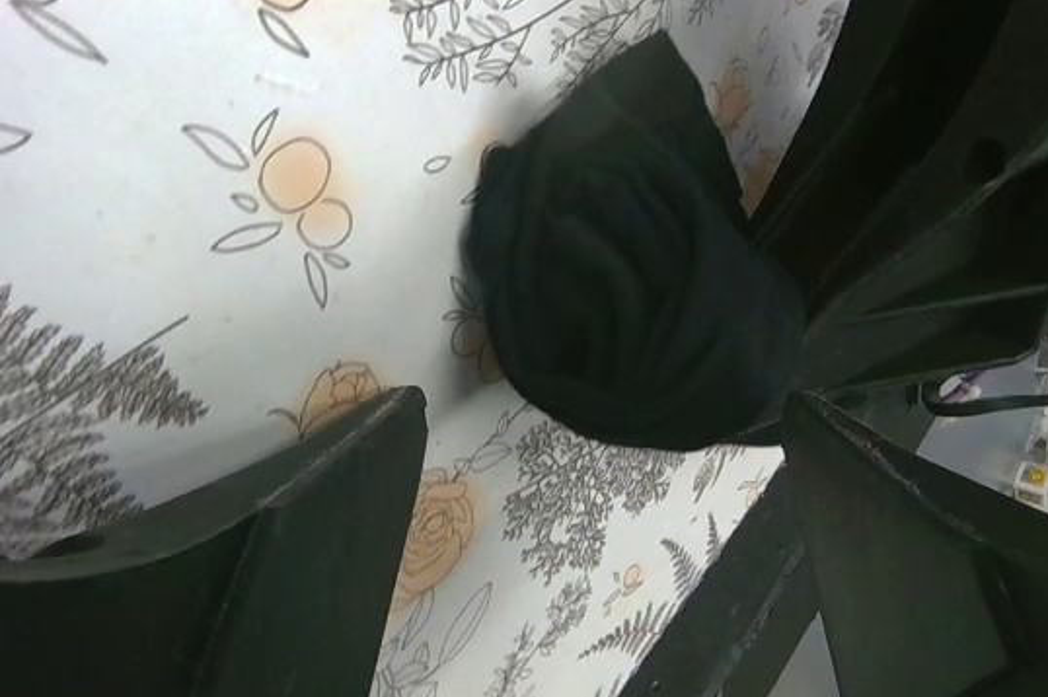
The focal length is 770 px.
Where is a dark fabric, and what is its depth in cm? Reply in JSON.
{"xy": [637, 318], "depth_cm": 14.0}
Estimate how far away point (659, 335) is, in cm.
13.6
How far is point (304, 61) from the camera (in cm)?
12.1
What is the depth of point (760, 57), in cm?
22.4
